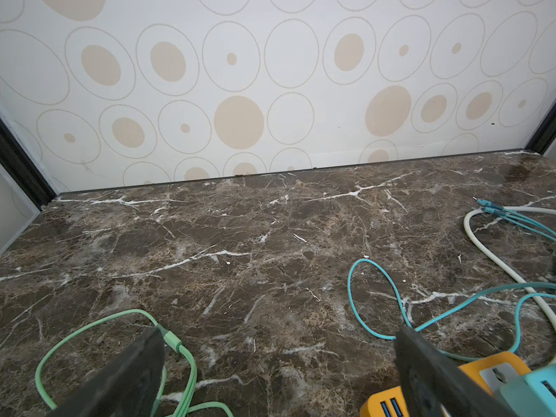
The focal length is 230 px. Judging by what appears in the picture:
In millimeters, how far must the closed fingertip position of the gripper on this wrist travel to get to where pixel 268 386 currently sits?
182

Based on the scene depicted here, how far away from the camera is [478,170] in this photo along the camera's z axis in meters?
0.517

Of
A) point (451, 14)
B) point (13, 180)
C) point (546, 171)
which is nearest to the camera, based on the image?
point (451, 14)

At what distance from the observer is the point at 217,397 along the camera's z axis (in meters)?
0.229

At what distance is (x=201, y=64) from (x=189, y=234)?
28.8 centimetres

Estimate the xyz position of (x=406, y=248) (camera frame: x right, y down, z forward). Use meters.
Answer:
(0.198, 0.059, 0.359)

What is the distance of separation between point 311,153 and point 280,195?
0.514 ft

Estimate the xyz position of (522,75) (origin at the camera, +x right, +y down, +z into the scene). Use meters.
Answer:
(0.542, -0.274, 0.515)

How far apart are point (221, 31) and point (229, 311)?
0.422 m

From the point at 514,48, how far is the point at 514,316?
1.695ft

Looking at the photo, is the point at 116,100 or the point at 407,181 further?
the point at 407,181

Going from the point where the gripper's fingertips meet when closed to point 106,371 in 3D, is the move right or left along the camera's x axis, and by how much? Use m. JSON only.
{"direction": "left", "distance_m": 0.051}

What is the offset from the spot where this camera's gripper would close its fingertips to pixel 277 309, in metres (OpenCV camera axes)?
(0.000, 0.068, 0.199)

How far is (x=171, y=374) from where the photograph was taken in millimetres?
244

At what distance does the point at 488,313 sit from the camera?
283 mm

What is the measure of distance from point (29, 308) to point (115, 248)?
0.113 metres

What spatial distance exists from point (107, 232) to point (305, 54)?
0.465 metres

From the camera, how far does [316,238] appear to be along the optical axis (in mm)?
378

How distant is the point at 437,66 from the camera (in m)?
0.484

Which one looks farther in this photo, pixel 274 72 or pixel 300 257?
pixel 274 72

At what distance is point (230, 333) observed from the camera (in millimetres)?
273

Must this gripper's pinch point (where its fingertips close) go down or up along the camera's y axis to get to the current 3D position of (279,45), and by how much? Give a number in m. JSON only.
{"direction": "up", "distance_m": 0.330}

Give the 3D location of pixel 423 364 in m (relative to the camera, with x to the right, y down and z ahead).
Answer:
(0.047, 0.047, 0.076)

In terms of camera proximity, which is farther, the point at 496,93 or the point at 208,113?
the point at 496,93

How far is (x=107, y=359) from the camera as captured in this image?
255 millimetres

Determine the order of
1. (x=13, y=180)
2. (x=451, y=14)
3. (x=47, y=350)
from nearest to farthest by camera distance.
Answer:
(x=47, y=350) → (x=451, y=14) → (x=13, y=180)

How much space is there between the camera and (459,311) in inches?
11.26
